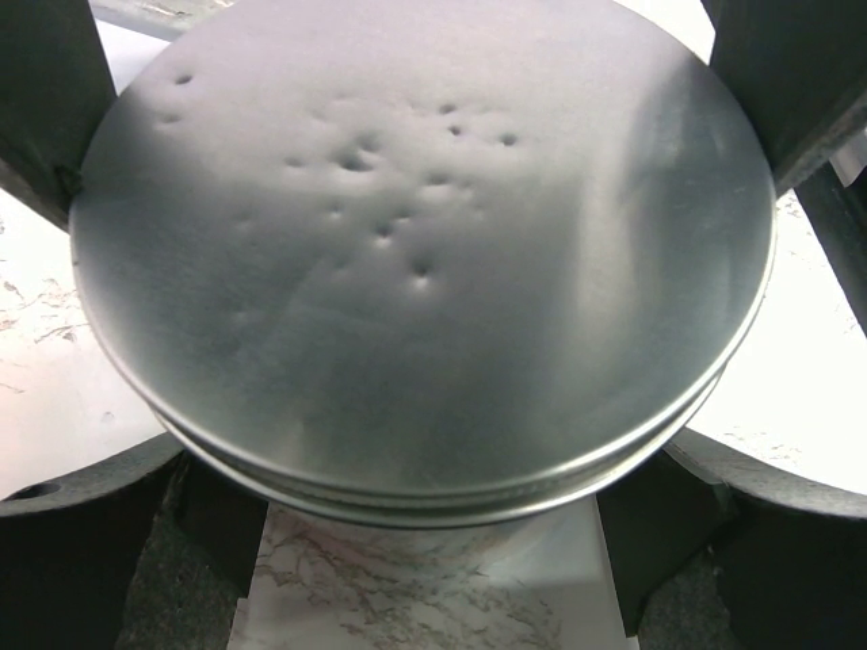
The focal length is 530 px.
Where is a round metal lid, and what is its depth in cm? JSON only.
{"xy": [420, 249], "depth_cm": 6.0}
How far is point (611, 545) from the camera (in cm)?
12.5
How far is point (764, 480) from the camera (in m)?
0.079
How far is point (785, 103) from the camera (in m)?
0.062
